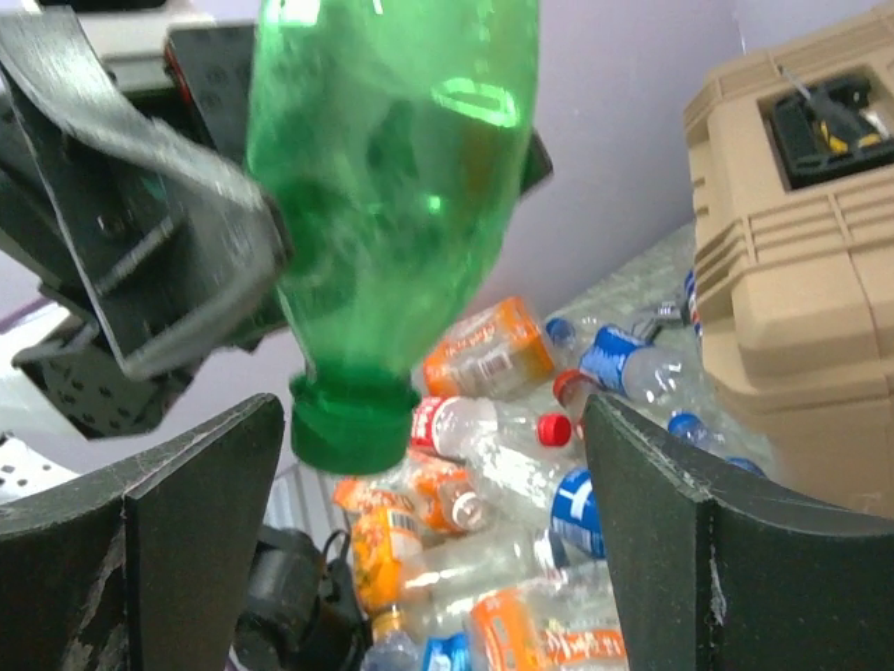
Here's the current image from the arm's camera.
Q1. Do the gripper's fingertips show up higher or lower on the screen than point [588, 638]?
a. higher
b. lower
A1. a

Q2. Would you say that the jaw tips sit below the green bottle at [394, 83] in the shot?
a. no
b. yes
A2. b

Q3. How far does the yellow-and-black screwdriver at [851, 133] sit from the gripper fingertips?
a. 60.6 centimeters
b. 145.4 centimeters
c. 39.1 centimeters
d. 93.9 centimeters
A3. c

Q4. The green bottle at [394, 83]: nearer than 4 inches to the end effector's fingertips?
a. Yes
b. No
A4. a

